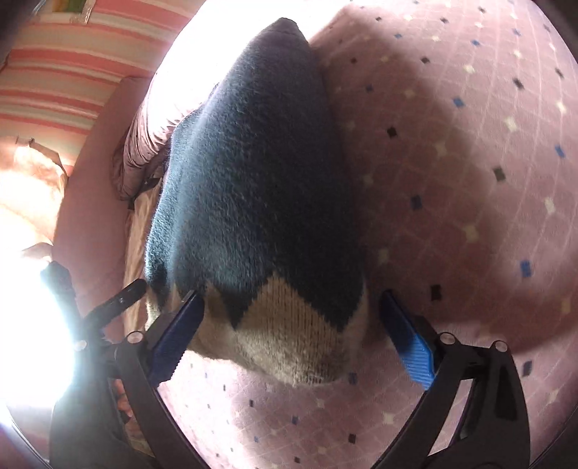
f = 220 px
Operator: Let me know the depth of the surface at (393, 203). Reply in plain English.
Robot: I'd estimate 136mm.
Operator: What is the distance between the camera and the surface at (455, 259)? Reply in plain English.
Robot: Estimated at 100mm.
Operator: Checking: how far is the surface at (207, 400) from my camera right now? Reply in plain English.
Robot: It's roughly 229mm from the lens.
Operator: Distance of the surface at (151, 309) relative to the surface at (191, 102)? Reply in plain English.
Robot: About 540mm.
Operator: How far is the surface at (454, 226) from where the picture was taken? Reply in plain English.
Robot: Roughly 104mm from the viewpoint.
